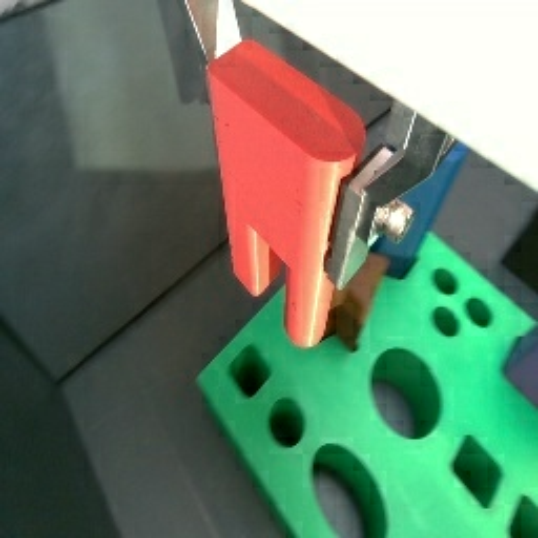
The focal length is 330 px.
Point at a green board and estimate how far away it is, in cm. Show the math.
Position in the image: (465, 465)
Edge pixels: (202, 386), (511, 386)
Apparent size = 511 − 202 = 309 px
Real size ≈ 23.1 cm
Distance from the camera = focal length × real size / apparent size = 330 × 23.1 / 309 = 24.7 cm
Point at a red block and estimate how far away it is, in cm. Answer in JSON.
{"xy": [286, 143], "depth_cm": 11.1}
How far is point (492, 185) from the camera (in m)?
0.414
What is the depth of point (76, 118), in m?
0.280
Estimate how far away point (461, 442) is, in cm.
22.7
